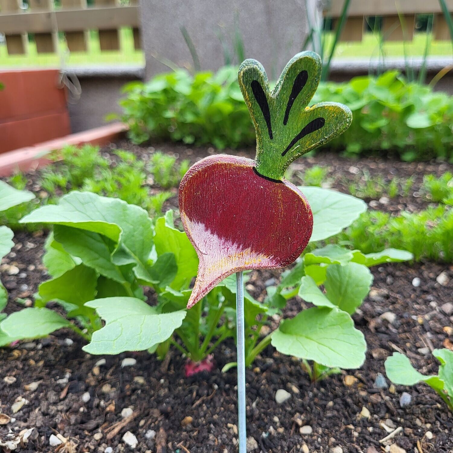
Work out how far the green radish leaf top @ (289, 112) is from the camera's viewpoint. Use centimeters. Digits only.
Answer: 40.7
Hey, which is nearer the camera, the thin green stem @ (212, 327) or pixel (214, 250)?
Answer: pixel (214, 250)
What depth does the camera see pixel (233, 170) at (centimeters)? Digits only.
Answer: 42.2
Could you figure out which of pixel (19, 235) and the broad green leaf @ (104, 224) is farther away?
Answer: pixel (19, 235)
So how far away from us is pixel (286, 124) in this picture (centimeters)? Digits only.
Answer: 41.0
